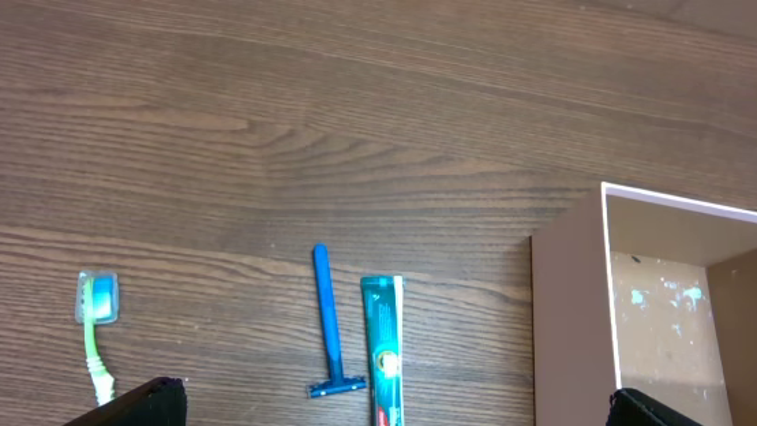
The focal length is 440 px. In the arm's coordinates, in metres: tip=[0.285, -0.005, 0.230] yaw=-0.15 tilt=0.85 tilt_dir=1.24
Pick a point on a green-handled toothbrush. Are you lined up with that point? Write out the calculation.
Green-handled toothbrush: at (97, 367)
Going straight down, the gripper lands at: (321, 415)
Gap right in the picture: about -0.150 m
Gap up in the picture: about 0.026 m
Picture right, in the arm's axes = (cos(yaw), sin(yaw)) = (cos(-0.15), sin(-0.15)) = (0.989, -0.149)
Picture up, in the arm's axes = (-sin(yaw), cos(yaw)) = (0.149, 0.989)
Move = gap right * picture right + gap up * picture up = -0.150 * (0.989, -0.149) + 0.026 * (0.149, 0.989) = (-0.144, 0.048) m
Goal = tip + move = (0.285, -0.005) + (-0.144, 0.048) = (0.141, 0.043) m
Length of the move = sqrt((-0.144)^2 + 0.048^2) = 0.152 m
Lined up (within 0.02 m)? 0.152 >= 0.02, so no
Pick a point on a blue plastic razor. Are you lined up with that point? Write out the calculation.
Blue plastic razor: at (322, 307)
Going straight down, the gripper lands at: (321, 415)
Gap right in the picture: about -0.005 m
Gap up in the picture: about 0.074 m
Picture right, in the arm's axes = (cos(yaw), sin(yaw)) = (cos(-0.15), sin(-0.15)) = (0.989, -0.149)
Picture up, in the arm's axes = (-sin(yaw), cos(yaw)) = (0.149, 0.989)
Move = gap right * picture right + gap up * picture up = -0.005 * (0.989, -0.149) + 0.074 * (0.149, 0.989) = (0.006, 0.074) m
Goal = tip + move = (0.285, -0.005) + (0.006, 0.074) = (0.291, 0.069) m
Length of the move = sqrt(0.006^2 + 0.074^2) = 0.074 m
Lined up (within 0.02 m)? 0.074 >= 0.02, so no
